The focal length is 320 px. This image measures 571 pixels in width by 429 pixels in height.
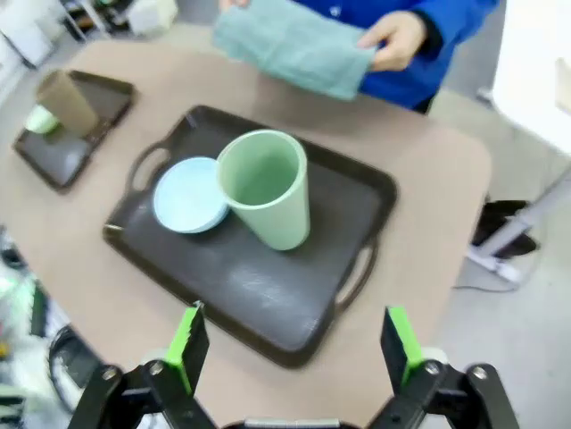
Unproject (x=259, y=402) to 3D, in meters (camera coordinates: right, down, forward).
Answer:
(-0.039, 0.231, 0.370)

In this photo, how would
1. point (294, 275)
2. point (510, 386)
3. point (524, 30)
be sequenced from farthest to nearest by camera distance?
point (510, 386)
point (524, 30)
point (294, 275)

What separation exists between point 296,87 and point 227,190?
323 mm

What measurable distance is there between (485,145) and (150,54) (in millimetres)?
1536

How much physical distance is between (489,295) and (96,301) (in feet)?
4.57

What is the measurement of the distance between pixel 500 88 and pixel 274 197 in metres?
0.49

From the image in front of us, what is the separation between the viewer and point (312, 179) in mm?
471

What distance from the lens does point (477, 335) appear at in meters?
1.13

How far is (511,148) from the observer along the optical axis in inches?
54.39

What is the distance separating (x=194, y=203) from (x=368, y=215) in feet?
0.78

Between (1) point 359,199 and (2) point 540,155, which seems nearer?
(1) point 359,199

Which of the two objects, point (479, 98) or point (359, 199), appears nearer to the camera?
point (359, 199)

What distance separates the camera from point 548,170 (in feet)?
4.28

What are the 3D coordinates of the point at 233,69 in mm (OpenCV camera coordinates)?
(-114, -310, 604)

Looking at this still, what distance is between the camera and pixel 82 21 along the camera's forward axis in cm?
238.5

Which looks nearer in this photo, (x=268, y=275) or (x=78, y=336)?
(x=268, y=275)

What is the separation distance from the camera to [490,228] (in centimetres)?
106.4

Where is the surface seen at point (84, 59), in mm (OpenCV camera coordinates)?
(-642, -508, 779)

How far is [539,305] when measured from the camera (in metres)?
1.11

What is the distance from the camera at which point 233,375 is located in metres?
0.39

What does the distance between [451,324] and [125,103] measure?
135.3 cm

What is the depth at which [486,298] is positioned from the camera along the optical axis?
1.18 meters

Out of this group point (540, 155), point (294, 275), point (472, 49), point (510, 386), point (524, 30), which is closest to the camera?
point (294, 275)
